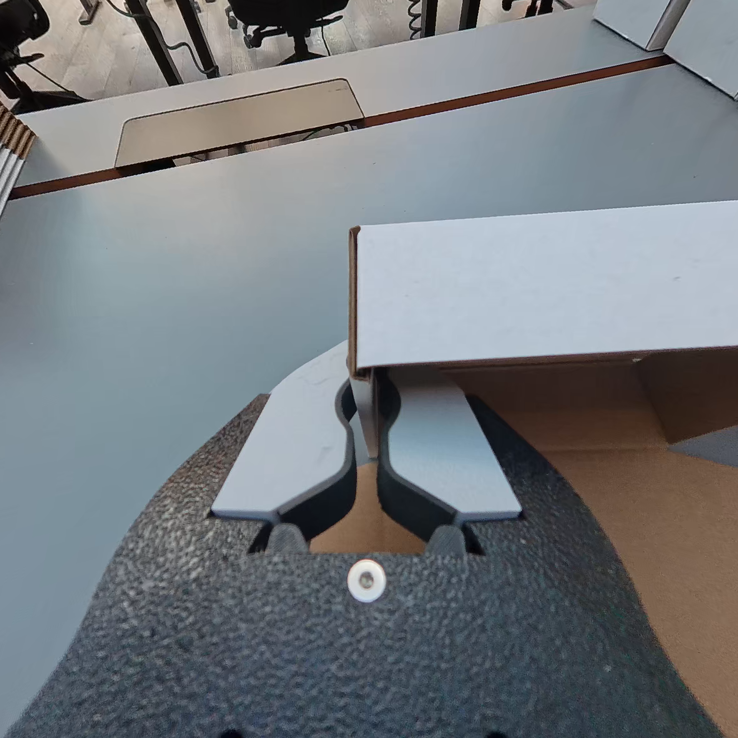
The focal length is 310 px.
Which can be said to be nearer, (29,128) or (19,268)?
(19,268)

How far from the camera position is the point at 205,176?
0.951 ft

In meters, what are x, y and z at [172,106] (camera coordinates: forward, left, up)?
(0.356, 0.226, 0.302)

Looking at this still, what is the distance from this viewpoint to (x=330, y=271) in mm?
228

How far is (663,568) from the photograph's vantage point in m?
0.14

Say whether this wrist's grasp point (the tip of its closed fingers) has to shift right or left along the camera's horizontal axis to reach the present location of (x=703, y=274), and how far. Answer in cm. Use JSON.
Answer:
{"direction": "right", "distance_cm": 8.5}

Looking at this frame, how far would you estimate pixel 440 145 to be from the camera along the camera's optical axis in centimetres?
29.0

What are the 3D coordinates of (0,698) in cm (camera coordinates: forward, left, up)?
(13.0, 15.5, -13.8)

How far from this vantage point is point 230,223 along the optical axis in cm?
25.9

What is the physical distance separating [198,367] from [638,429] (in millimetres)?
256

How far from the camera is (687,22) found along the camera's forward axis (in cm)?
30.8

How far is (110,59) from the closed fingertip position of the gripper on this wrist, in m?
3.52

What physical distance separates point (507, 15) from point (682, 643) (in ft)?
10.09

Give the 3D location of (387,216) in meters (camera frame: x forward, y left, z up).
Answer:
(0.251, -0.015, 0.123)

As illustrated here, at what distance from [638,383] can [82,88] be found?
3.29 metres

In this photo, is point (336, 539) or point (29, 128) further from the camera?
point (29, 128)

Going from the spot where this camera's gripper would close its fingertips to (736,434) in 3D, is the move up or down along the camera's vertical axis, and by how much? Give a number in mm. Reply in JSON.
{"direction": "down", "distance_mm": 44}

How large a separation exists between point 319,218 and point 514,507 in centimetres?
25.5

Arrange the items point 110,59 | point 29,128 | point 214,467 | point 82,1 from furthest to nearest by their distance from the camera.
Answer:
1. point 82,1
2. point 110,59
3. point 29,128
4. point 214,467

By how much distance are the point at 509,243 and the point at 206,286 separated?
0.702 feet

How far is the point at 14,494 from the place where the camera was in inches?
6.61

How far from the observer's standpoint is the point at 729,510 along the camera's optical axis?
0.14 meters

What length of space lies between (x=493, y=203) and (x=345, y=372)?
8.93 inches

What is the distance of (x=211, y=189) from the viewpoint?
28.1 cm

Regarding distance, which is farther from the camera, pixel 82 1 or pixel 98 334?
pixel 82 1

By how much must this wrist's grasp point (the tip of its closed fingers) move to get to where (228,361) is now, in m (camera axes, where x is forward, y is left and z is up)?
(0.055, 0.090, -0.006)

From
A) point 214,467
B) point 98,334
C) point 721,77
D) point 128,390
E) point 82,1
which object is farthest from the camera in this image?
point 82,1
